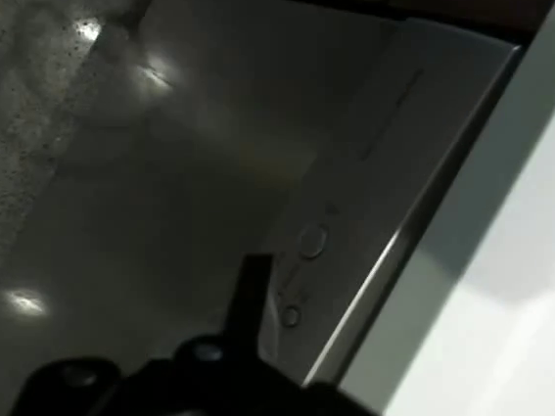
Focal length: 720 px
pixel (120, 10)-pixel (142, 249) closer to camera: pixel (142, 249)
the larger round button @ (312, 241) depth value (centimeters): 40.8
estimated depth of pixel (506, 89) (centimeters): 35.1
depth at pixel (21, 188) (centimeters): 109.1
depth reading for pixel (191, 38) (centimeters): 78.3
